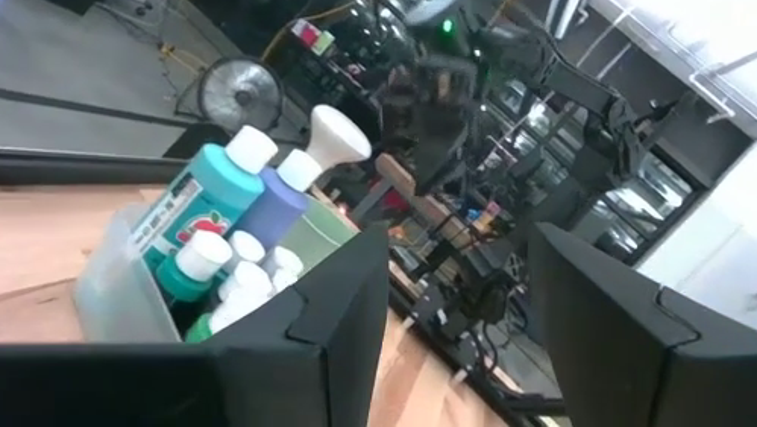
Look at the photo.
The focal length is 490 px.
[request] To group a napkin with the cap @ 252,148, which side of the photo, left or right, should it be placed on?
[reply] left
[request] Relative to the cap @ 252,148, is the camera's pointing error a rightward one?
[reply] yes
[request] Would pulling the bottle @ 211,193 to the left bring it closer to the centre of the photo?
[reply] no
[request] To keep the bottle @ 211,193 in view, which half of the photo should you cover, the right or left?
[reply] right
